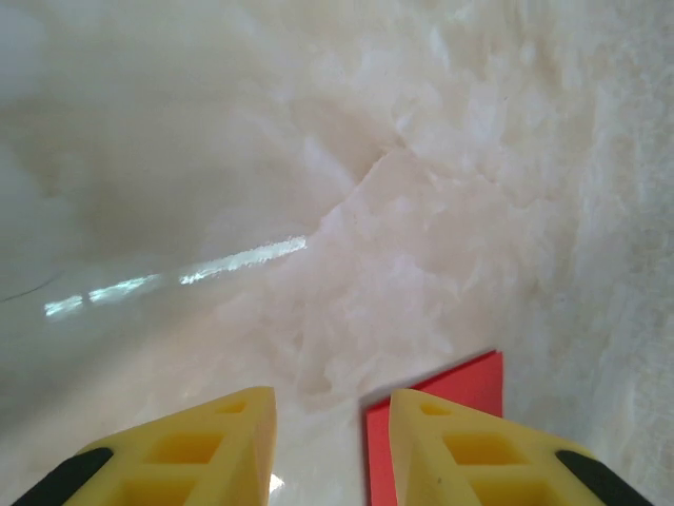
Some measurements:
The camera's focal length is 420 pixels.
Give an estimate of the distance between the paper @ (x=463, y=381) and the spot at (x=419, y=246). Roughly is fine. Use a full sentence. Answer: The actual distance between the paper @ (x=463, y=381) and the spot at (x=419, y=246) is close to 71mm.
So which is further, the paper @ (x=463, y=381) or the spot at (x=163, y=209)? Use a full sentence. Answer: Looking at the paper @ (x=463, y=381) and the spot at (x=163, y=209), the one further back is the paper @ (x=463, y=381).
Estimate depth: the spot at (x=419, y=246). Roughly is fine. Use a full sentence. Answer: The camera is separated from the spot at (x=419, y=246) by 172mm.
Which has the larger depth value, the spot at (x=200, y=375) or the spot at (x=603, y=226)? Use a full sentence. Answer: Depth comparison of the spot at (x=200, y=375) and the spot at (x=603, y=226): the farther is the spot at (x=603, y=226).
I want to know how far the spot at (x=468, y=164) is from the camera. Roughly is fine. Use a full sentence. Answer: Seen from the camera, the spot at (x=468, y=164) lies at a depth of 192mm.
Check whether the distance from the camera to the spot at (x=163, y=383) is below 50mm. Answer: no
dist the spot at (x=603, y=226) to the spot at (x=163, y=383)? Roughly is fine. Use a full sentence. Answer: The Euclidean distance from the spot at (x=603, y=226) to the spot at (x=163, y=383) measures 309mm.
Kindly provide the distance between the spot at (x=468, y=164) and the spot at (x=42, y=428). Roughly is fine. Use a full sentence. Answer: The real-world distance between the spot at (x=468, y=164) and the spot at (x=42, y=428) is approximately 183mm.
